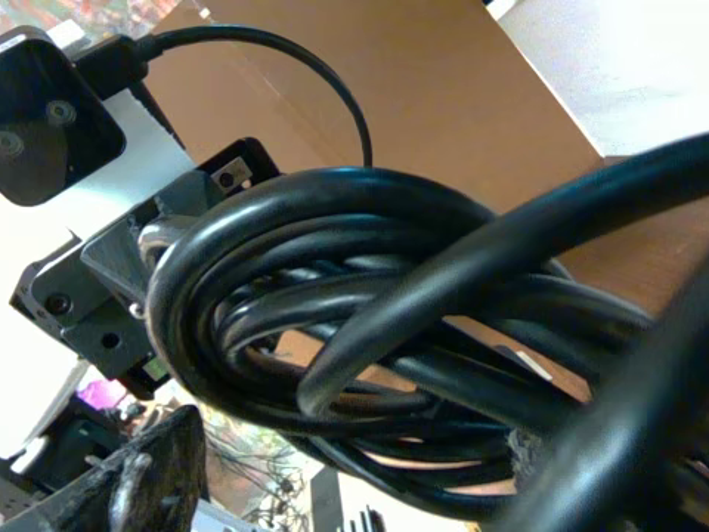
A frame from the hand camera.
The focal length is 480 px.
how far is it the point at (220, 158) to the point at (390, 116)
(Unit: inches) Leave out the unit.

31.0

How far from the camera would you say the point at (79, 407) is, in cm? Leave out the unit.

45.4

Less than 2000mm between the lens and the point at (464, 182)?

yep

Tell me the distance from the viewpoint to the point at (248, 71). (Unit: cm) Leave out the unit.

89.0

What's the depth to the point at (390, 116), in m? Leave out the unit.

0.929

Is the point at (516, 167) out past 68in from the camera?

nope

